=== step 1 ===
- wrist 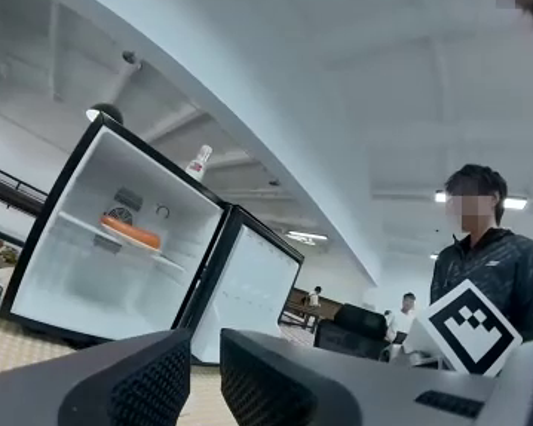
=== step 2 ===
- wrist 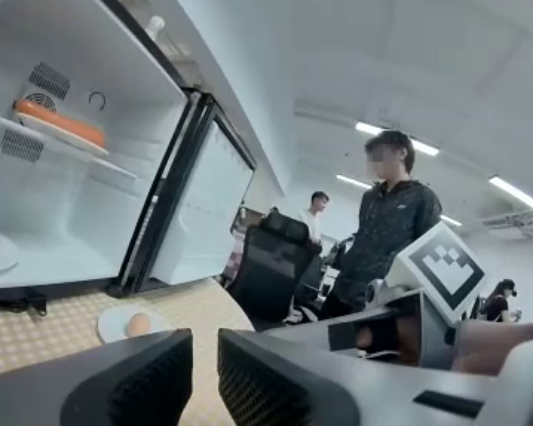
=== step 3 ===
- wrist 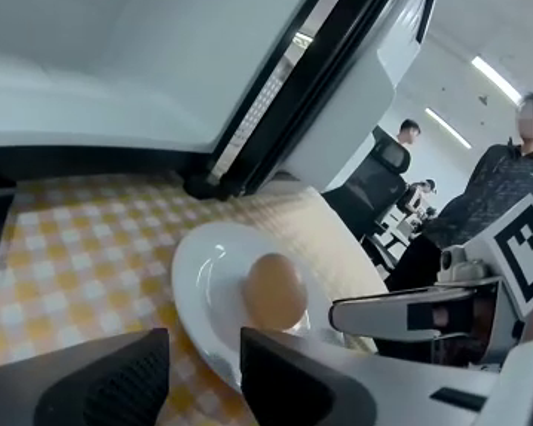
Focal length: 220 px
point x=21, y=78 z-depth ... 8 centimeters
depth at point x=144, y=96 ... 19 centimeters
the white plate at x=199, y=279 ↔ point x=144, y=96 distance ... 19 centimeters
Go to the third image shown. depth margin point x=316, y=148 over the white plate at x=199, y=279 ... 9 centimeters
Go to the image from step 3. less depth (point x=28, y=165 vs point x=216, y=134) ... Point x=28, y=165
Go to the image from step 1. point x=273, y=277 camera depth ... 76 centimeters
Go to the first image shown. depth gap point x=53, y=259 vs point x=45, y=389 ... 39 centimeters
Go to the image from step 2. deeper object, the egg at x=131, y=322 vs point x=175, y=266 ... Point x=175, y=266
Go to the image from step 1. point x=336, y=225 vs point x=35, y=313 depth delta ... 289 centimeters
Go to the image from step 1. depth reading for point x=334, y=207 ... 308 centimeters
